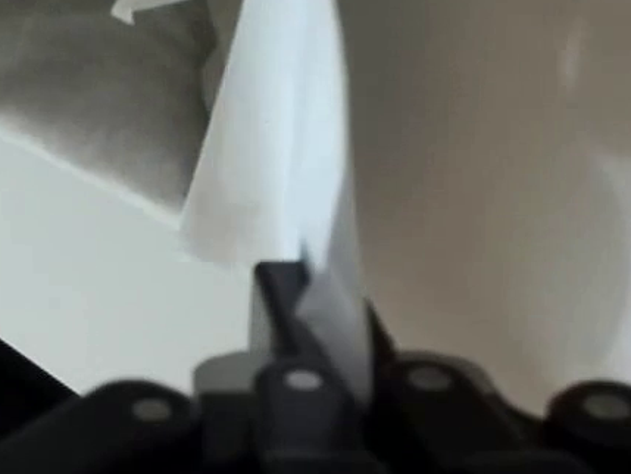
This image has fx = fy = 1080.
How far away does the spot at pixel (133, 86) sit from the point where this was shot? That's 9.7 in.
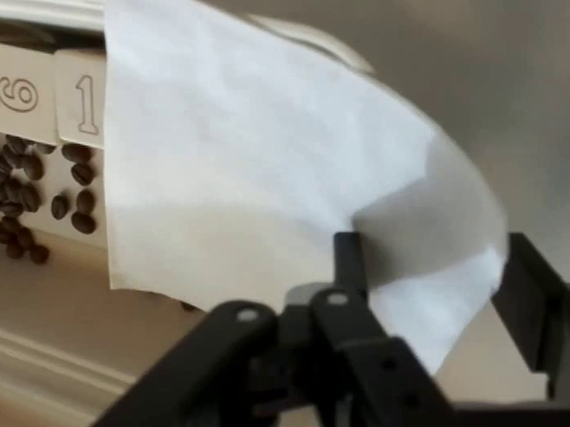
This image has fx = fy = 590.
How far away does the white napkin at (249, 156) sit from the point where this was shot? That's 6.6 in.
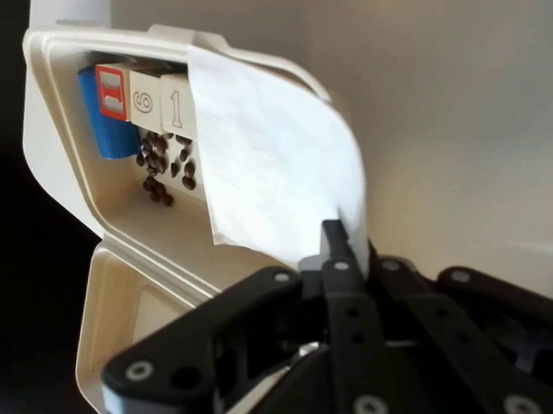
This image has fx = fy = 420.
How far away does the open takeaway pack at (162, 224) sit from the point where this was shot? That's 13.0 in.
